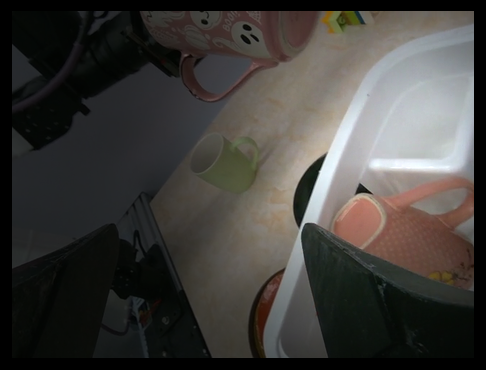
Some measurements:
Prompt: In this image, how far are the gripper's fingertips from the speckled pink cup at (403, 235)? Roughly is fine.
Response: From the fingertips, the distance to the speckled pink cup at (403, 235) comes to 17 centimeters.

